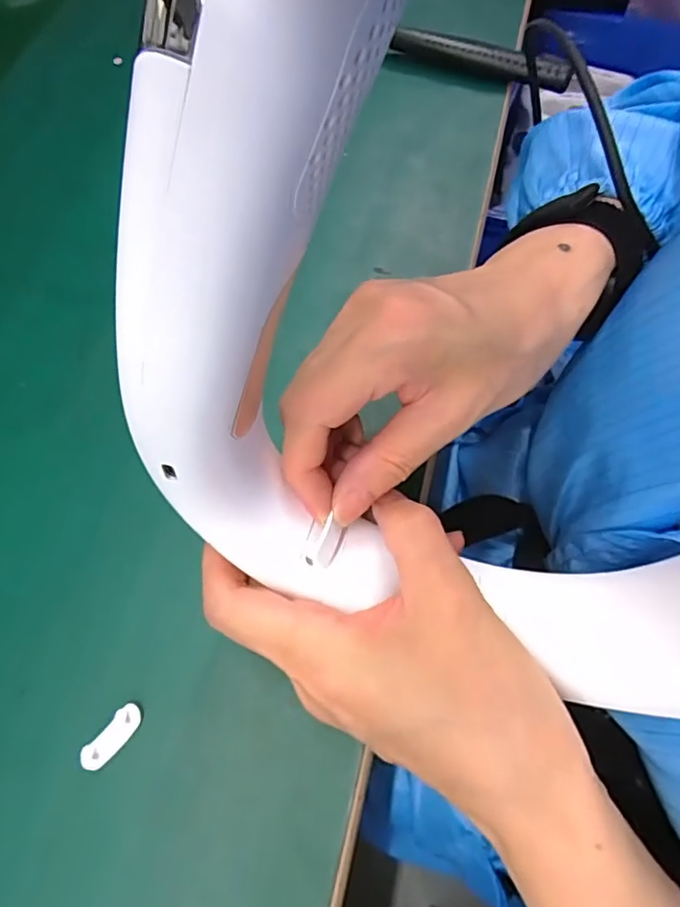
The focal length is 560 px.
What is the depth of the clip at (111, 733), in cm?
23.0
